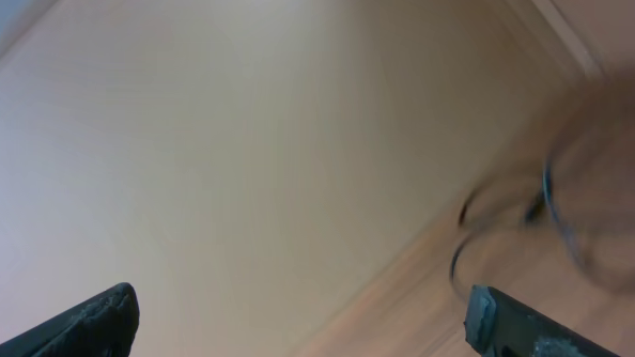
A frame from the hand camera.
[request] How far is the spot at pixel [265, 34] from where the picture was taken, in inches? Just the number.
[reply] 23.0
[request] Work out how far the spot at pixel [270, 170] is from the camera's viewpoint. (Unit: inches) Just the number.
[reply] 24.3
[request] How far is it from the spot at pixel [8, 140] over to the spot at pixel [460, 183], in inches? Just the number.
[reply] 31.7
[request] What's the camera depth reading for the spot at pixel [231, 20], in inches? Just the number.
[reply] 22.7
[request] Distance of the spot at pixel [281, 105] from the lens, in inches? Just the number.
[reply] 23.7
[request] If I'm looking through this camera, how far away is the spot at pixel [460, 183], in inches? Just the number.
[reply] 25.8
[request] Measure the straight-line distance from the spot at pixel [17, 216] to the spot at pixel [270, 170]. (Unit: inches) Just the number.
[reply] 17.9
[request] Now find how far the spot at pixel [265, 34] is from the spot at pixel [281, 105]. (Unit: inches) Just the number.
[reply] 4.8
